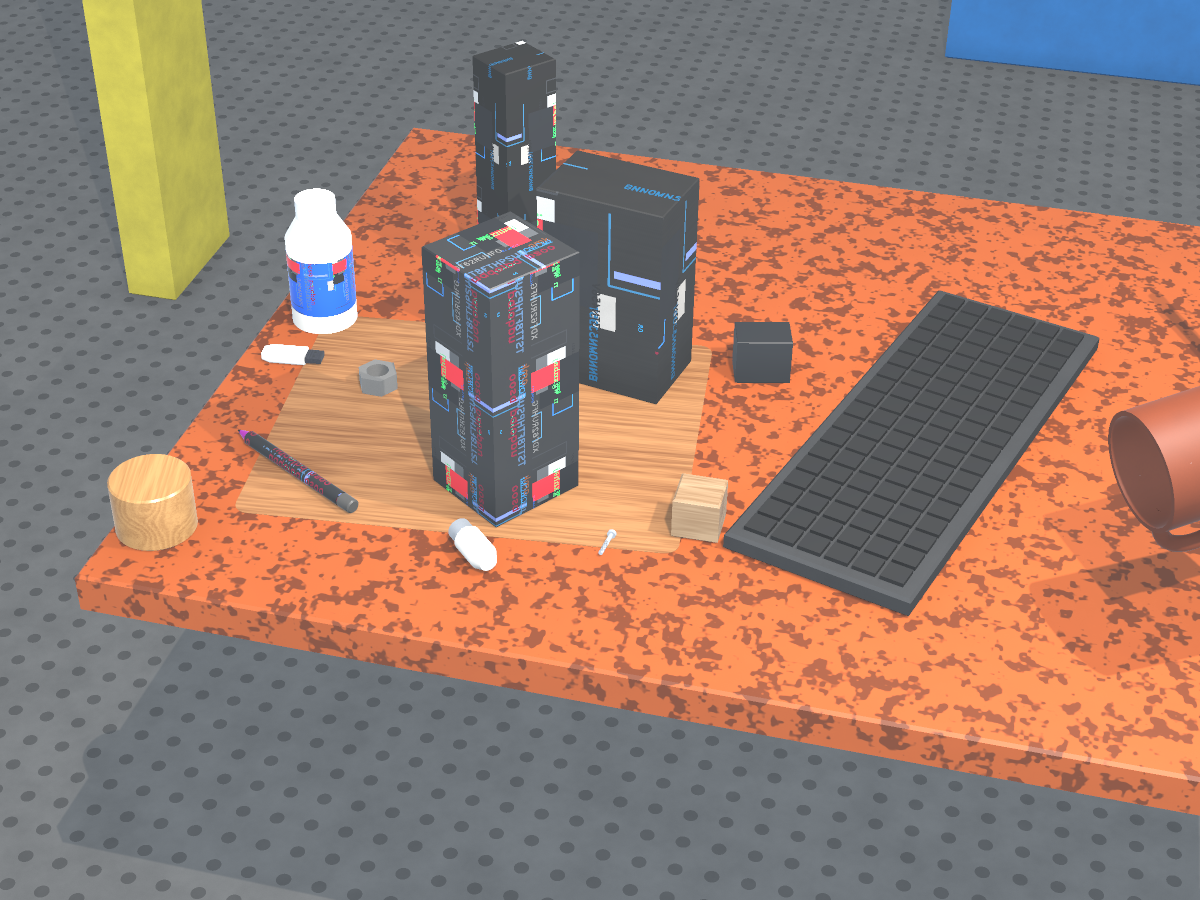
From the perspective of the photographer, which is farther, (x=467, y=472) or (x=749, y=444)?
(x=749, y=444)

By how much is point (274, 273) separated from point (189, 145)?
234 millimetres

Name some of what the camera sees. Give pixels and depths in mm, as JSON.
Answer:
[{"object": "USB stick", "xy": [291, 354], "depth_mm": 1377}]

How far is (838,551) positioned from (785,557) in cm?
3.4

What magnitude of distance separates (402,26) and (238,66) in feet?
1.131

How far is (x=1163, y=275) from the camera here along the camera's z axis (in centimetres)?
150.0

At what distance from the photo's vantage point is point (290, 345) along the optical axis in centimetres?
138.6

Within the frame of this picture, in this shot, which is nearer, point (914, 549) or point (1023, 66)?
point (914, 549)

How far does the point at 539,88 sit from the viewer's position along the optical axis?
1365 mm

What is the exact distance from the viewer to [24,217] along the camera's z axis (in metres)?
2.986

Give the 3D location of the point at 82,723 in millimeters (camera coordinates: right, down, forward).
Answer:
(-572, 302, 2063)

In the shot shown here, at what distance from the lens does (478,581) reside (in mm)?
1183

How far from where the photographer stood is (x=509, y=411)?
1181 millimetres

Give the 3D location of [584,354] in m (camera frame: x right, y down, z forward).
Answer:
(-0.011, -0.069, 1.347)

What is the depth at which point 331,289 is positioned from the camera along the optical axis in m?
1.395

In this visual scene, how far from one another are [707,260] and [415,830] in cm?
75.1

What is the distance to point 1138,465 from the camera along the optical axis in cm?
110.3
